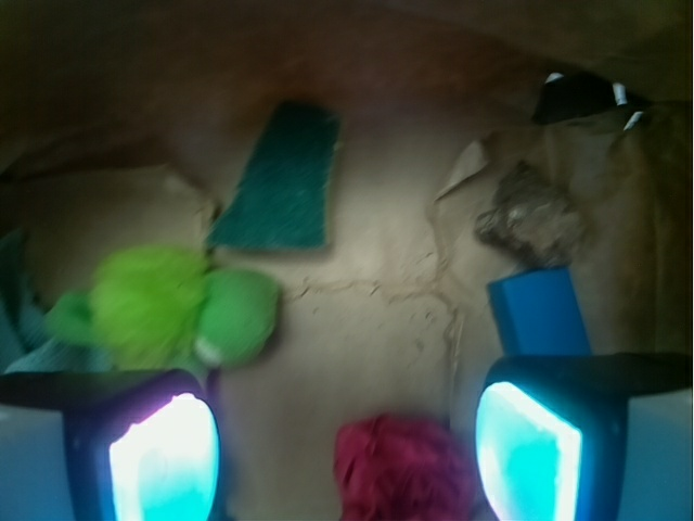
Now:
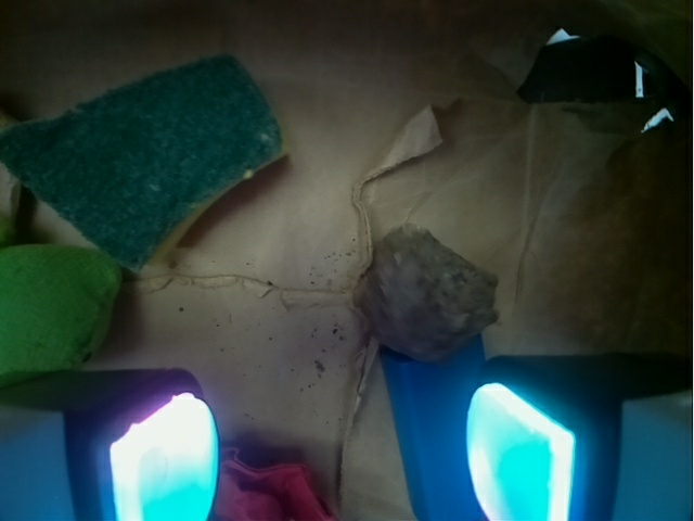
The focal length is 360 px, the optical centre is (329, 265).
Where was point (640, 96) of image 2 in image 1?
[621, 103]
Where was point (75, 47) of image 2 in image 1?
[225, 142]
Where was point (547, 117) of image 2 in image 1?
[558, 133]
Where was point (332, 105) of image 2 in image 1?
[400, 154]
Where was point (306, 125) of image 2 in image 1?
[384, 170]
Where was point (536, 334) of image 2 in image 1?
[590, 297]
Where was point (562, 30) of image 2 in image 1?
[553, 73]
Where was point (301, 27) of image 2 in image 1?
[373, 107]
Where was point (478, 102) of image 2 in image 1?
[505, 132]
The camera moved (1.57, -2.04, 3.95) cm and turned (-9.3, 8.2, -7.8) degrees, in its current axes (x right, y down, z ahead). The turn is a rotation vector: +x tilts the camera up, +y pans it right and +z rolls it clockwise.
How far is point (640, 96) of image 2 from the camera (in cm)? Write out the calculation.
In image 1: (621, 103)
Lens distortion: too large to triangulate
Depth by eye ≈ 8.5 cm
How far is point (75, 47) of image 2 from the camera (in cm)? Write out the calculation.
In image 1: (225, 142)
Lens distortion: too large to triangulate
Depth by eye ≈ 8.9 cm
